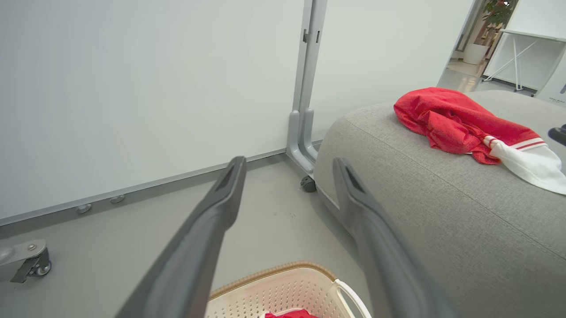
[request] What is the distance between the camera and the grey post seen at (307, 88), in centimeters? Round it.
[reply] 76 cm.
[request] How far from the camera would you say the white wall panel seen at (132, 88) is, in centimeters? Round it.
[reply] 49 cm.
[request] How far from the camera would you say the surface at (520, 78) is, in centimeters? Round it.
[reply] 258 cm.
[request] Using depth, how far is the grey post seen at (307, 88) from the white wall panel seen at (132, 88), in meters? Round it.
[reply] 0.52 m.
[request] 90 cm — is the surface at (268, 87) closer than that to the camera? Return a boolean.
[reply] True
